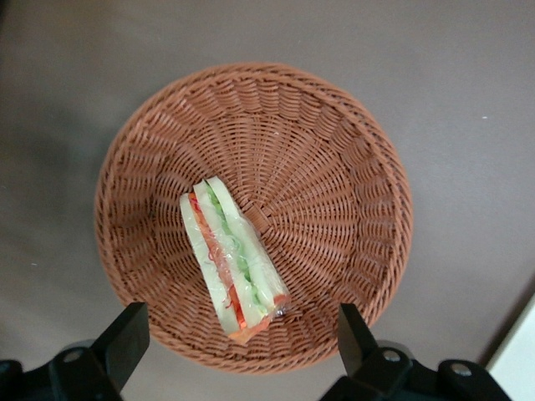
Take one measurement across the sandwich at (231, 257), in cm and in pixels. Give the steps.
Actual size ≈ 5.4 cm
Endpoints: (203, 273), (260, 242)
Apparent size = √((260 − 203)² + (273 − 242)²) = 65 px
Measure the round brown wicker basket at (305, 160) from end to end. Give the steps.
Actual size ≈ 28.8 cm
Endpoints: (95, 218), (411, 218)
Apparent size = 411 − 95 = 316 px
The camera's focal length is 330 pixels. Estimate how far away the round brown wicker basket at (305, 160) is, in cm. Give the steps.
Depth = focal length × actual size / apparent size = 330 × 28.8 / 316 = 30.1 cm
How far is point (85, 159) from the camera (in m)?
0.349
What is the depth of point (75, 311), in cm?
37.9
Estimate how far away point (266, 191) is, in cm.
32.6
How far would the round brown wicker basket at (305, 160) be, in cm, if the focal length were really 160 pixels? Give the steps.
Depth = focal length × actual size / apparent size = 160 × 28.8 / 316 = 14.6 cm
